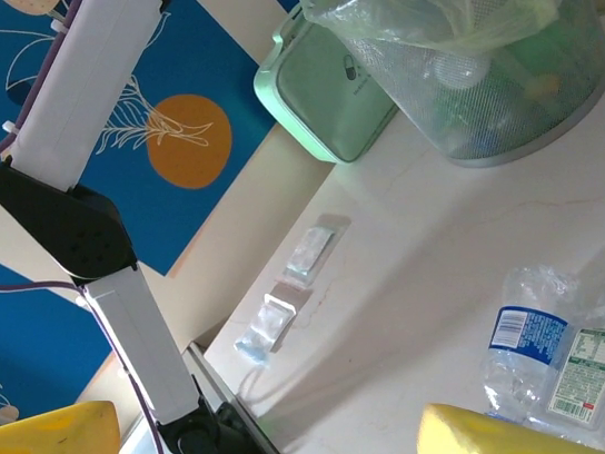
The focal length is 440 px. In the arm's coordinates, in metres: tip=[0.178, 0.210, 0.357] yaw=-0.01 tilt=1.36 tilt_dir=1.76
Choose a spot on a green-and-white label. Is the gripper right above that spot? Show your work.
Green-and-white label: at (594, 351)
Where the gripper would land: below the image
Offset right in the image ~ 0.056 m
Offset up in the image ~ 0.145 m
Image right, in the arm's axes = (cos(yaw), sin(yaw)) = (cos(-0.01), sin(-0.01)) = (1.000, -0.010)
Image up, in the arm's axes = (-sin(yaw), cos(yaw)) = (0.010, 1.000)
Move = offset right * image right + offset up * image up = 0.056 * (1.000, -0.010) + 0.145 * (0.010, 1.000) = (0.057, 0.144) m
Target = tip + move = (0.178, 0.210) + (0.057, 0.144) = (0.235, 0.354) m
Distance to move = sqrt(0.057**2 + 0.144**2) = 0.155 m
Lined up (within 0.02 m)? 0.155 >= 0.02, so no
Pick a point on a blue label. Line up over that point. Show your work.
Blue label: at (529, 333)
Where the gripper would land: below the image
Offset right in the image ~ 0.023 m
Offset up in the image ~ 0.181 m
Image right, in the arm's axes = (cos(yaw), sin(yaw)) = (cos(-0.01), sin(-0.01)) = (1.000, -0.010)
Image up, in the arm's axes = (-sin(yaw), cos(yaw)) = (0.010, 1.000)
Move = offset right * image right + offset up * image up = 0.023 * (1.000, -0.010) + 0.181 * (0.010, 1.000) = (0.025, 0.181) m
Target = tip + move = (0.178, 0.210) + (0.025, 0.181) = (0.203, 0.391) m
Distance to move = sqrt(0.025**2 + 0.181**2) = 0.183 m
Lined up before the move (within 0.02 m)? 0.183 >= 0.02, so no
